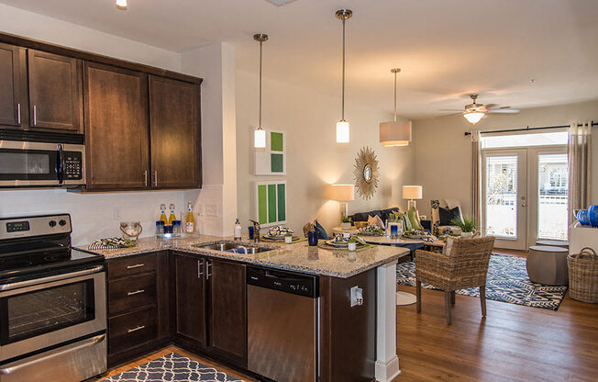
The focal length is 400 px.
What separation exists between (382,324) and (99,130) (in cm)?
274

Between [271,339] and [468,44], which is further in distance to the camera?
[468,44]

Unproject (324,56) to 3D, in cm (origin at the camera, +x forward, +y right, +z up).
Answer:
(436, 28, 147)

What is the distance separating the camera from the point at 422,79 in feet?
17.9

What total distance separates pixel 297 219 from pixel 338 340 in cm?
330

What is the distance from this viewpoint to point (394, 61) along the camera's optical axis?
15.2 ft

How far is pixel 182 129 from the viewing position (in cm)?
394

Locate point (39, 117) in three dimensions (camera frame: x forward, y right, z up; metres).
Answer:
(2.94, -1.91, 0.55)

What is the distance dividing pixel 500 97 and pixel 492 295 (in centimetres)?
347

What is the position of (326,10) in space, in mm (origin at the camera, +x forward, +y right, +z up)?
(3143, 221, 1424)

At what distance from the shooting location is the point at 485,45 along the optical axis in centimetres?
408

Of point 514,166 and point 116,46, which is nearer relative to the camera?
point 116,46

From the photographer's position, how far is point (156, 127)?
146 inches

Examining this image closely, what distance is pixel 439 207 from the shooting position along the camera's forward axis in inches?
334

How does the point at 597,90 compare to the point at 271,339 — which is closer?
the point at 271,339

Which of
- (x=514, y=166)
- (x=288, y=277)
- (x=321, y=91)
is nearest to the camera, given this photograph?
(x=288, y=277)

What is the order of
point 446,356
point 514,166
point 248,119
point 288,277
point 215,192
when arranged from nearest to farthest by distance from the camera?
point 288,277
point 446,356
point 215,192
point 248,119
point 514,166

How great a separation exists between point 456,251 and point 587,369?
1387mm

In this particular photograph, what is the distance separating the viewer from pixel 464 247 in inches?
160

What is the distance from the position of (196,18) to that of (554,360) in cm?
411

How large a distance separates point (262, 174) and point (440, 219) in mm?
4697

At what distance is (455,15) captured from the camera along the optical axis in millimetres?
3295

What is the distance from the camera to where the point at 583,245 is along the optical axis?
4910 mm
